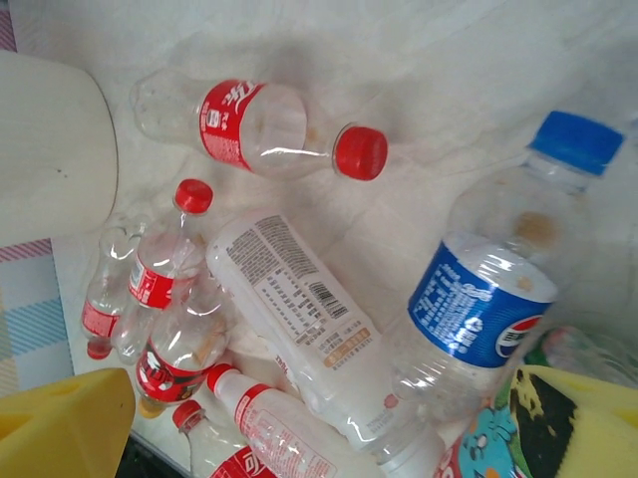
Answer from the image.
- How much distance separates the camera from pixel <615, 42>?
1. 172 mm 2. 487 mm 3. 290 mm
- 1. 172 mm
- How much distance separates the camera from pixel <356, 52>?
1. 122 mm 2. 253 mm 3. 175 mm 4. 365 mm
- 2. 253 mm
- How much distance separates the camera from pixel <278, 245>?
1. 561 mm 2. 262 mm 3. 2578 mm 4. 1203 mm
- 2. 262 mm
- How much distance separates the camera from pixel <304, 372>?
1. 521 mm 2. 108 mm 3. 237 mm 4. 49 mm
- 3. 237 mm
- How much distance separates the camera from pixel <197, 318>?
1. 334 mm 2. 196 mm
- 1. 334 mm
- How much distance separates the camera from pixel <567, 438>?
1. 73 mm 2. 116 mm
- 1. 73 mm
